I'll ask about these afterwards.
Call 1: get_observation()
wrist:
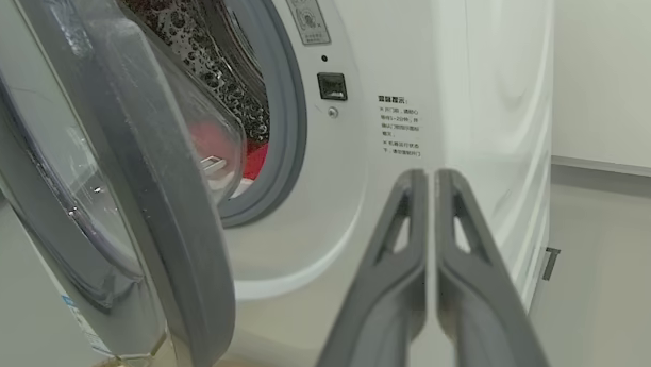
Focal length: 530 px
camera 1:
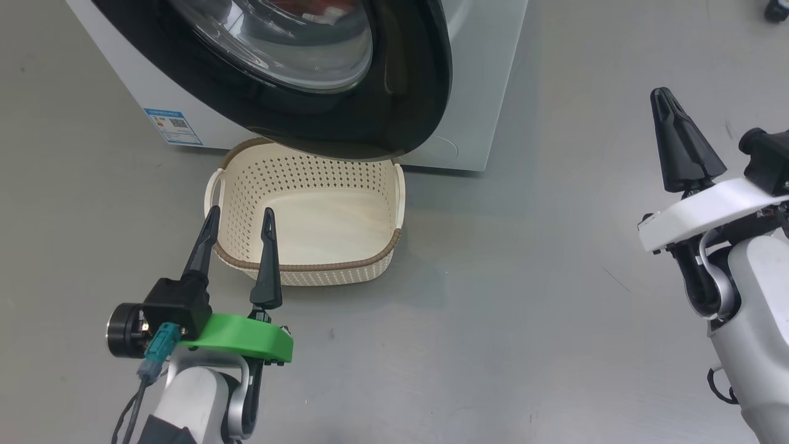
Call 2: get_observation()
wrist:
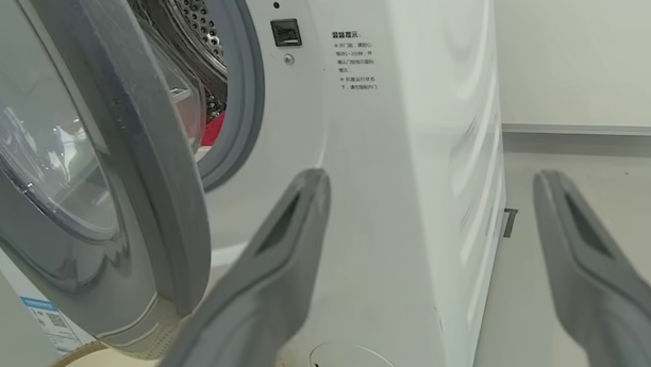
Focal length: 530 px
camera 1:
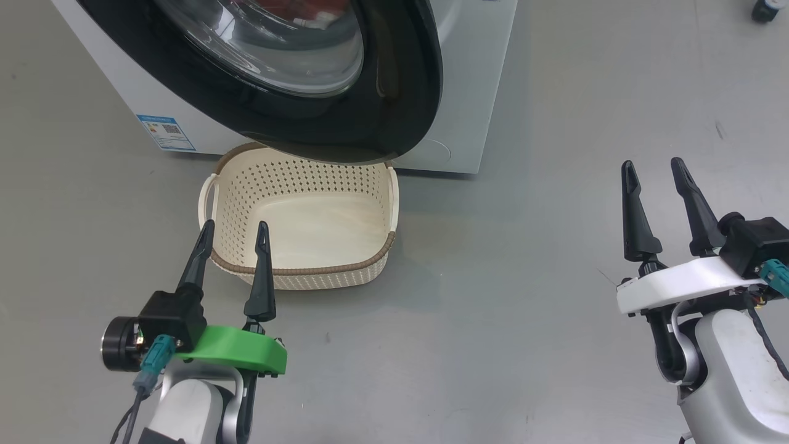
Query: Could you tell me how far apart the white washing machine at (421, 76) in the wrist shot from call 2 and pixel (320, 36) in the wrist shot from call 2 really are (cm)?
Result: ~8.4cm
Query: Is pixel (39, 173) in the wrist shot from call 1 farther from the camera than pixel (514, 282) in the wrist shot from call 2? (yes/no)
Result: no
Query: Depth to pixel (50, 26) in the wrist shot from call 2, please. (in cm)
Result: ~25.3cm
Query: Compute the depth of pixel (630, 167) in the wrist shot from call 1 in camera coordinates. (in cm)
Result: ~90.3cm
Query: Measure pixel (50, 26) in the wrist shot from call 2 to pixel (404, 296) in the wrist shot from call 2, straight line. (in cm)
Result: ~35.8cm
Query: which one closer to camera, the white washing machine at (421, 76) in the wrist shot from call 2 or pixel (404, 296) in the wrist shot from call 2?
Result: the white washing machine at (421, 76) in the wrist shot from call 2
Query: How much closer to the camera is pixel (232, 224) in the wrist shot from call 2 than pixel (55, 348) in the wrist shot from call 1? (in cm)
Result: 37.6cm
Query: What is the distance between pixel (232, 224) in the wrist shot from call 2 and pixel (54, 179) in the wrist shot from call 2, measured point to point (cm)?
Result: ~18.8cm
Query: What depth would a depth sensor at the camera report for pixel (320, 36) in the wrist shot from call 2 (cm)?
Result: ~38.4cm
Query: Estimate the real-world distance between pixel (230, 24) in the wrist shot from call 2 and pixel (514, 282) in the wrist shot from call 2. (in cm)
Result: ~57.5cm
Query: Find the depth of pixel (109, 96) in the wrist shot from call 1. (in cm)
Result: ~24.0cm
